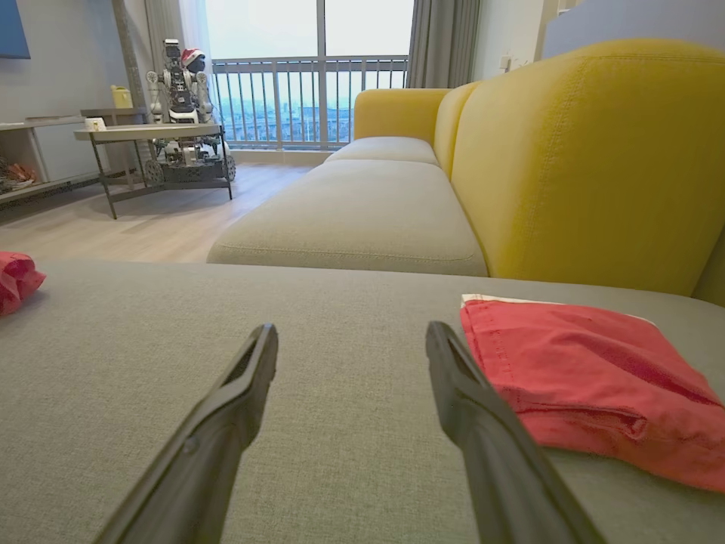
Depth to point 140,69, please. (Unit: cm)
322.4 cm
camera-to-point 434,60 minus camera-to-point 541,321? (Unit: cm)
319.9 cm
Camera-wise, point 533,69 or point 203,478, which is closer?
Point 203,478
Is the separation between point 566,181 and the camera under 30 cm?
No
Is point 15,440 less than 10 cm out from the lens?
No
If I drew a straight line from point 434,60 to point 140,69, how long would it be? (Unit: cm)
257.2 cm
